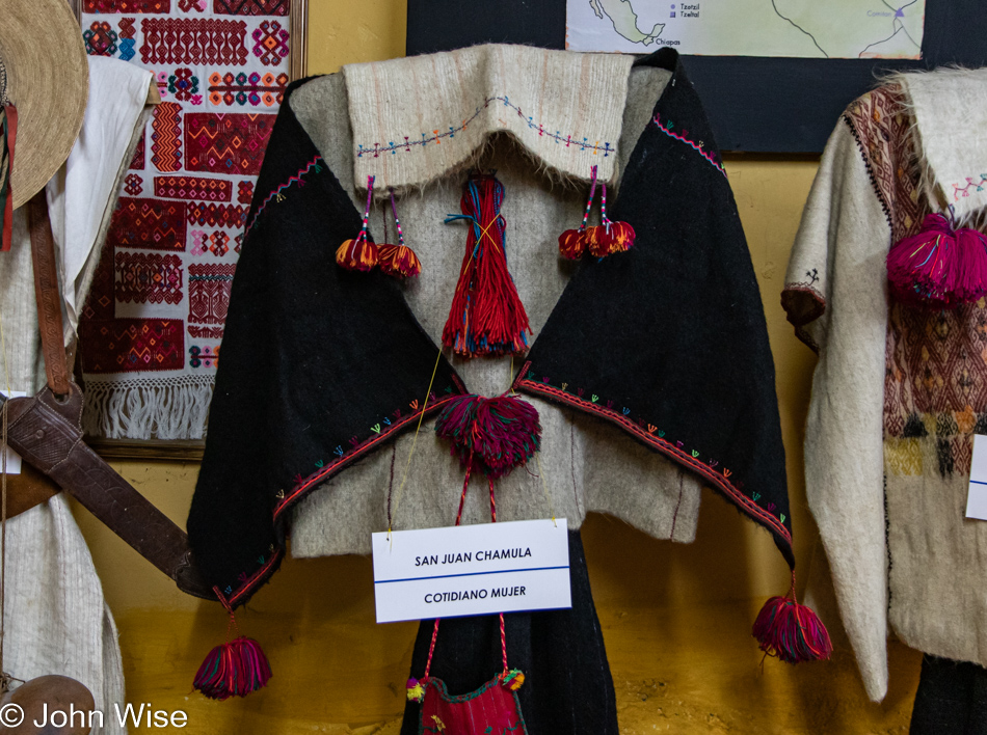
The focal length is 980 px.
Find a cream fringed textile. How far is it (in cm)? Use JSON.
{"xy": [484, 105], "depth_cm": 135.2}
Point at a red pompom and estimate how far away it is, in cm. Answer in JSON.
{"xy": [233, 670], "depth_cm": 145.2}
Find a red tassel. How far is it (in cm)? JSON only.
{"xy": [484, 280], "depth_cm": 138.2}
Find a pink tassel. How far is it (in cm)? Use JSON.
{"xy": [490, 432], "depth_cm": 130.4}
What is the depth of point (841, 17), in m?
1.707
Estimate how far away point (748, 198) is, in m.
1.786
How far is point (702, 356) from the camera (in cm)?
138.1
